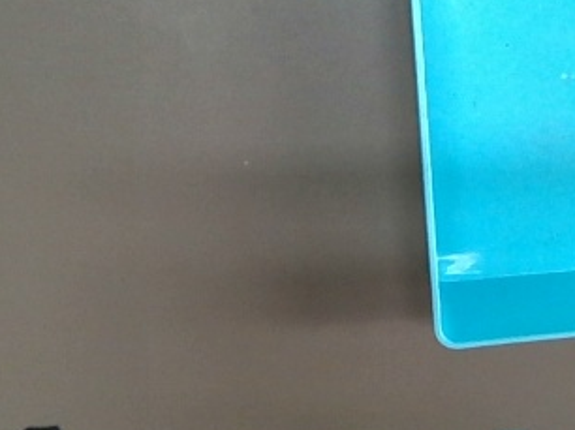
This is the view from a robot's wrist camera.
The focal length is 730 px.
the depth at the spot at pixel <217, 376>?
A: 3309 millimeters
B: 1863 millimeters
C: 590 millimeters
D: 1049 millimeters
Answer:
C
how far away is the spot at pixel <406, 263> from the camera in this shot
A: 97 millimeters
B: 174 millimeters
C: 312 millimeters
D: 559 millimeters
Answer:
D
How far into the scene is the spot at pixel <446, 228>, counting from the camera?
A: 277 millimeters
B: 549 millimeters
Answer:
B
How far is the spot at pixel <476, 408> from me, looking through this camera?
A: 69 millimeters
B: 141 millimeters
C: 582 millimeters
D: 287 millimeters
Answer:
C
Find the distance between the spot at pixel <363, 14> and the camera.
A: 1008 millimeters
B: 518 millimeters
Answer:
B
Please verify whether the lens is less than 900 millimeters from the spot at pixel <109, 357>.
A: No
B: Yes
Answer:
B
